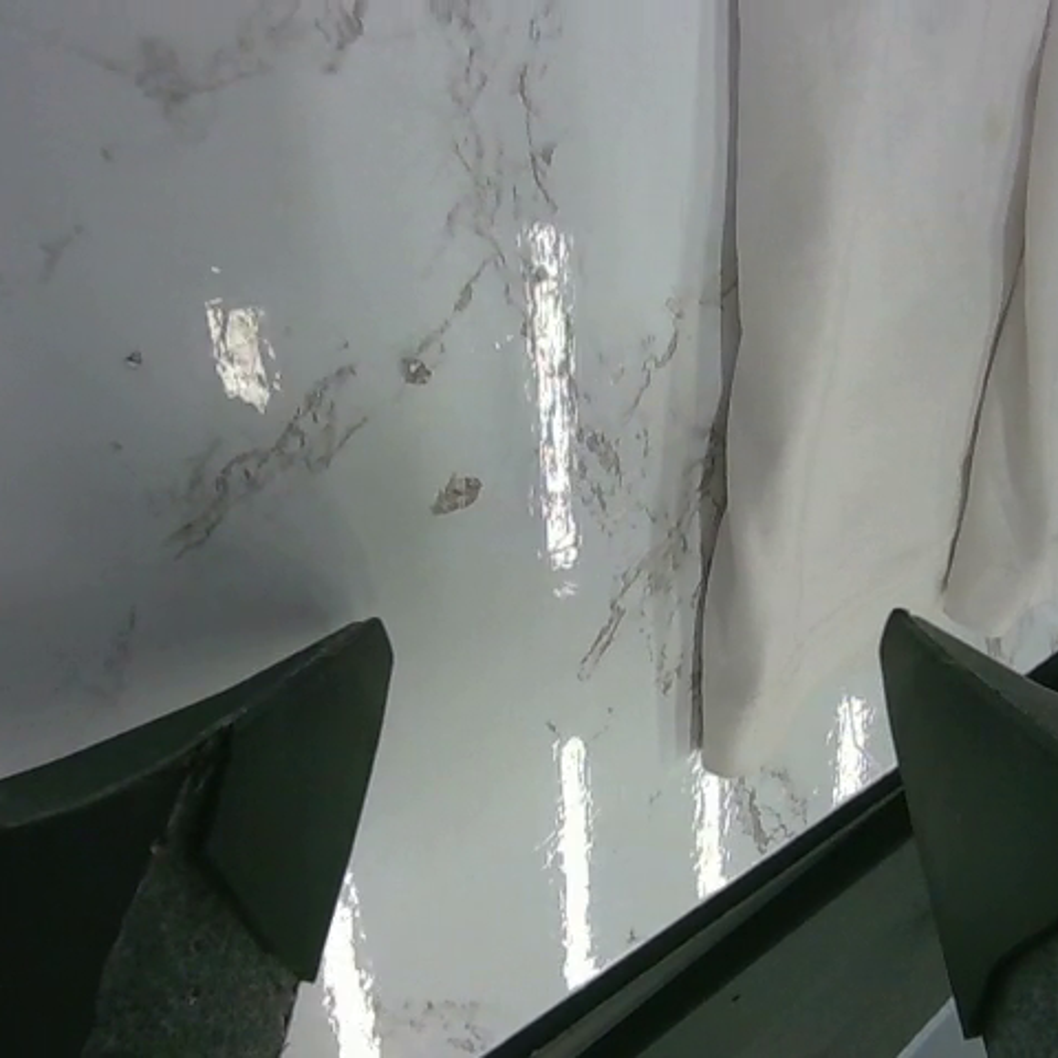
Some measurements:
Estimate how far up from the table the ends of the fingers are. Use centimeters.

3.9 cm.

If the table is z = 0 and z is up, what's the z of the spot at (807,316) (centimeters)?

1.5 cm.

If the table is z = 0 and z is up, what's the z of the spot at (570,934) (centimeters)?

0.0 cm.

